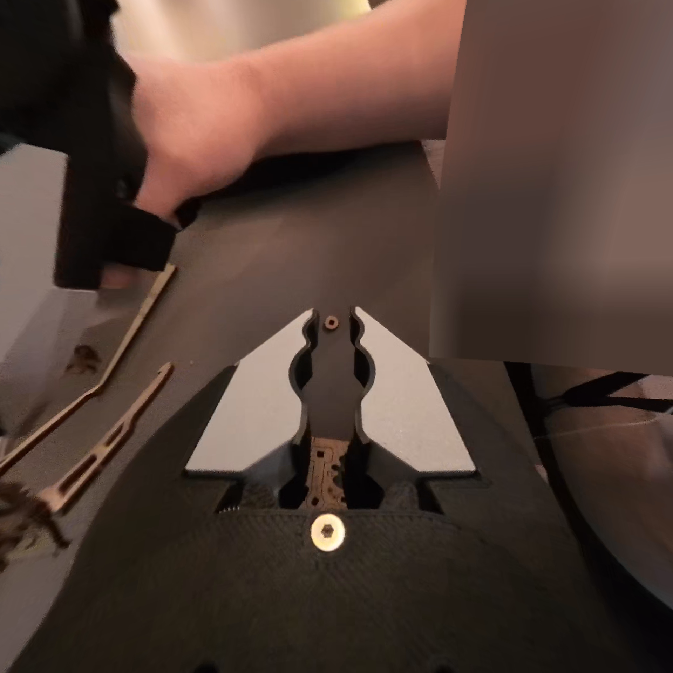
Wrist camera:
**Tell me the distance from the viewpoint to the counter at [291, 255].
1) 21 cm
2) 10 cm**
1)

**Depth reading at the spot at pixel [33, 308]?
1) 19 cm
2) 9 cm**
2)

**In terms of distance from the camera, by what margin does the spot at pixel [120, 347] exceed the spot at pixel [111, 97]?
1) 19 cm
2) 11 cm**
2)

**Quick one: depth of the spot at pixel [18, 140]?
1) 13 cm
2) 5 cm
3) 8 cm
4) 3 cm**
3)

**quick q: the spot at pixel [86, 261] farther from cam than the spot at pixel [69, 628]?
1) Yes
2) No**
1)

